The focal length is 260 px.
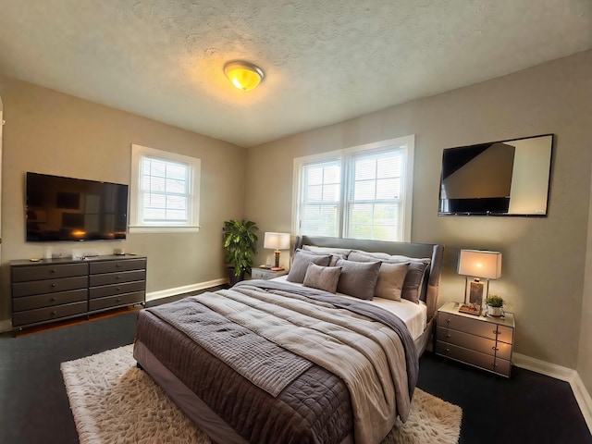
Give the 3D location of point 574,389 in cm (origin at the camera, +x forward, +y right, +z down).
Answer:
(212, 229, 138)

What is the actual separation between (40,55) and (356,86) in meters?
3.19

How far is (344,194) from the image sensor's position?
12.9ft

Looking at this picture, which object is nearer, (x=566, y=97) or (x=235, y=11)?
(x=235, y=11)

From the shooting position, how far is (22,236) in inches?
121

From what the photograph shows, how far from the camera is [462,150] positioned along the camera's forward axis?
2855 millimetres

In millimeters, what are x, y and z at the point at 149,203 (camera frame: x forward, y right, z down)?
(4148, -2347, -304)

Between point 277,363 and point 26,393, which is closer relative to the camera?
point 277,363

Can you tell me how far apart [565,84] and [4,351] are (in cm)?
575

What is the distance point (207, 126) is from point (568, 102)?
4.41 meters

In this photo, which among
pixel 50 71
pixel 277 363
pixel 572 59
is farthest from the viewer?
pixel 50 71

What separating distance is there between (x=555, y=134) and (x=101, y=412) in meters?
4.27

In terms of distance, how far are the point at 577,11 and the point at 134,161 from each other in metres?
4.93

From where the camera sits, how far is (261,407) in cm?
119

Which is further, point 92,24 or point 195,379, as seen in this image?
point 92,24

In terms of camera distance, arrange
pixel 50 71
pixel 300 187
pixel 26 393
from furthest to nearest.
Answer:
pixel 300 187 > pixel 50 71 > pixel 26 393

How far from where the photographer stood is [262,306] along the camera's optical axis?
220 cm

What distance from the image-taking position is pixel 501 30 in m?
2.04

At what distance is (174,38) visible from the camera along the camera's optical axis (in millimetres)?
2236

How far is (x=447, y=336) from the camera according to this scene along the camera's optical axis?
2.53m

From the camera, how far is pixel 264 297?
243 cm

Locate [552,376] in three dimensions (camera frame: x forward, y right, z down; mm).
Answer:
(2320, 2298, 1379)

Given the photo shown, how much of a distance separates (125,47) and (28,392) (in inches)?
115
